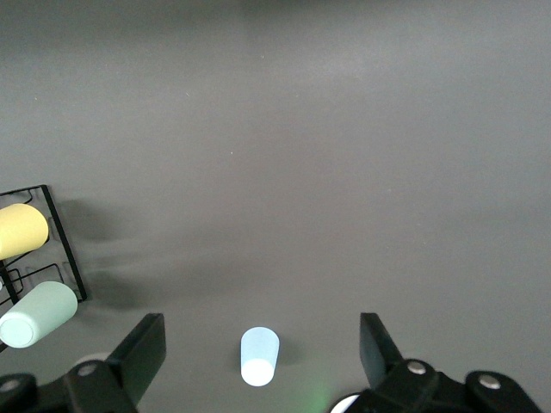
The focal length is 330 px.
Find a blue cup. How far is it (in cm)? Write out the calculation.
Position in the image: (259, 356)
Edges: (260, 327), (260, 386)
Apparent size = 386 - 327 = 59 px
Physical size ≈ 10.6 cm
Distance = focal length * physical size / apparent size = 330 * 10.6 / 59 = 59.3 cm
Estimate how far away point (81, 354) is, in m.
0.668
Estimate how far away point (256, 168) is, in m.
0.573
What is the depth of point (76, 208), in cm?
58.8
